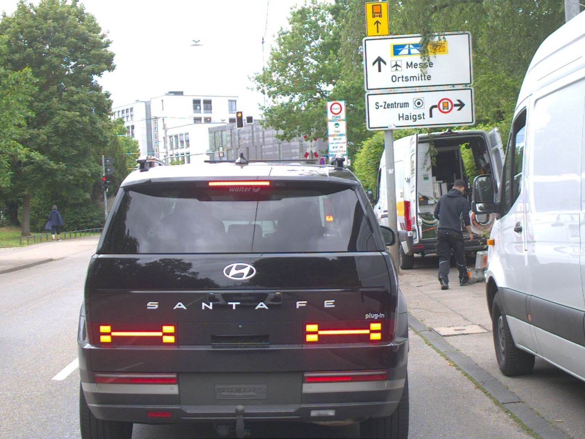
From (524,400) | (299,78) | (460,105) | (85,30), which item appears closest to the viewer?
(524,400)

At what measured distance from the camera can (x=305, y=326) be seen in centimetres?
643

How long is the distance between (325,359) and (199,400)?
686mm

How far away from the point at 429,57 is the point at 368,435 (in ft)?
54.7

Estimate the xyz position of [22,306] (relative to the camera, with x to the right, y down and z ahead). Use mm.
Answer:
(-4205, 1339, 19491)

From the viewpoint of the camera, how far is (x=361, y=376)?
650cm

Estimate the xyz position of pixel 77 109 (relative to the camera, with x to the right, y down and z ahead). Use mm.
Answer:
(-10084, -5127, 58773)

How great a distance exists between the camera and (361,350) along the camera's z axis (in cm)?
653

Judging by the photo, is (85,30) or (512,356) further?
(85,30)

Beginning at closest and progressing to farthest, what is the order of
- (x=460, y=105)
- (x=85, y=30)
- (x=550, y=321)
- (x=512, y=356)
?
(x=550, y=321) → (x=512, y=356) → (x=460, y=105) → (x=85, y=30)

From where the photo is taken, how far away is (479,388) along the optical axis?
10.0 meters

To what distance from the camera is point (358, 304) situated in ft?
21.0

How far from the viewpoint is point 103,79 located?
2402 inches

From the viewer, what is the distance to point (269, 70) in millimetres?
63062

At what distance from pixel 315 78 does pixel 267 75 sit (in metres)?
2.61

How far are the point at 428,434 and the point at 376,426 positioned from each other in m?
1.38

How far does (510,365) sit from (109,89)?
51.5 m

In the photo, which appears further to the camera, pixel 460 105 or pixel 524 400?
pixel 460 105

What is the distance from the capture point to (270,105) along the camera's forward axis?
214ft

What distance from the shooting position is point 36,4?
2375 inches

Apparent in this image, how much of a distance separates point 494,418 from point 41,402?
3356mm

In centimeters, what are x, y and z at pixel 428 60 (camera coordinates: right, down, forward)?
(252, -292, 2325)

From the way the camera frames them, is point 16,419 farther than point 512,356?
No
